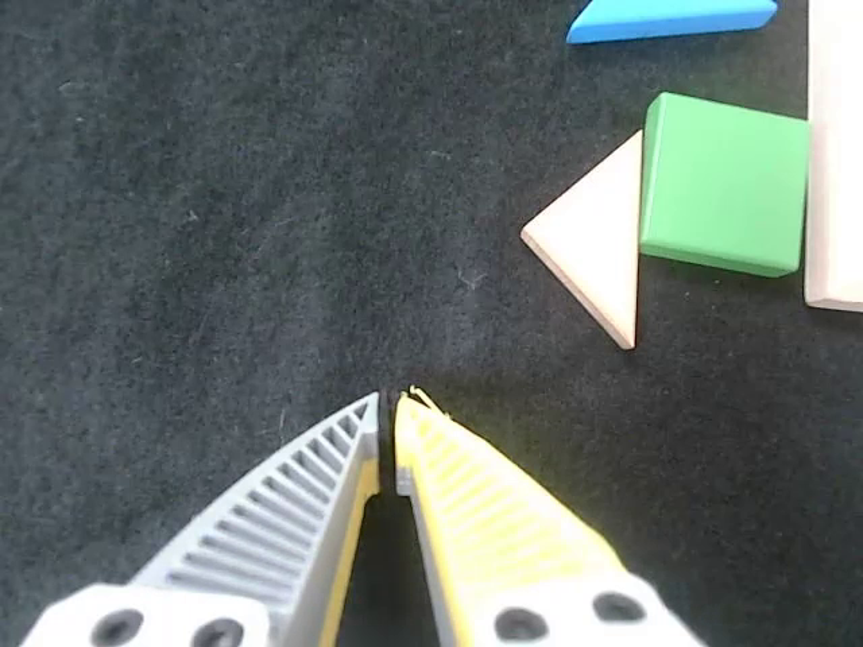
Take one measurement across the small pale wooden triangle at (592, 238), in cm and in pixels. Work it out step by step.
True size ≈ 2.6 cm
Edge pixels: (521, 236), (638, 240)
Size in pixels = √((638 − 521)² + (240 − 236)²) = 117 px
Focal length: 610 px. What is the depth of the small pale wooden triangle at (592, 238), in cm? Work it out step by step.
Distance from the camera = focal length × true size / size in pixels = 610 × 2.6 / 117 = 13.6 cm
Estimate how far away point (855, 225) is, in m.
0.134
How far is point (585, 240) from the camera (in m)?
0.138
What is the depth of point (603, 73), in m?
0.144
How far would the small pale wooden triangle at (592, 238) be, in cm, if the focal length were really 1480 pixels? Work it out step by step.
Distance from the camera = focal length × true size / size in pixels = 1480 × 2.6 / 117 = 32.9 cm
